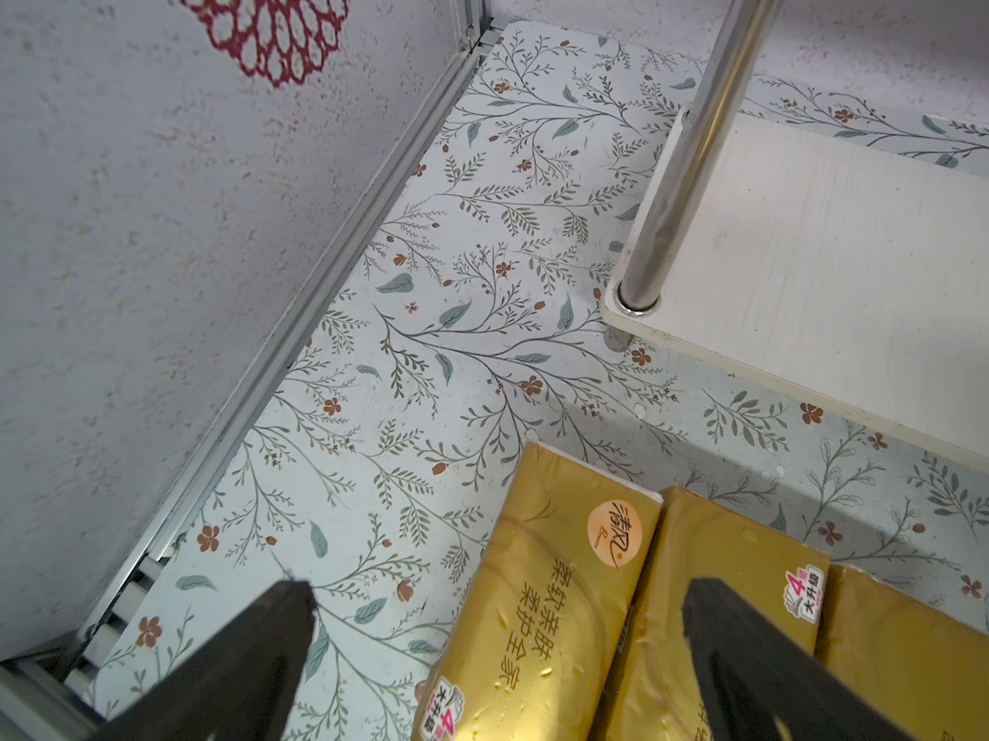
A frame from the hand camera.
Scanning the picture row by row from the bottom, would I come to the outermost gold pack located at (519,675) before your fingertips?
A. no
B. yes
B

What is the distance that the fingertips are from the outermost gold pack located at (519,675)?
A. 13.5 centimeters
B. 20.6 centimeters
A

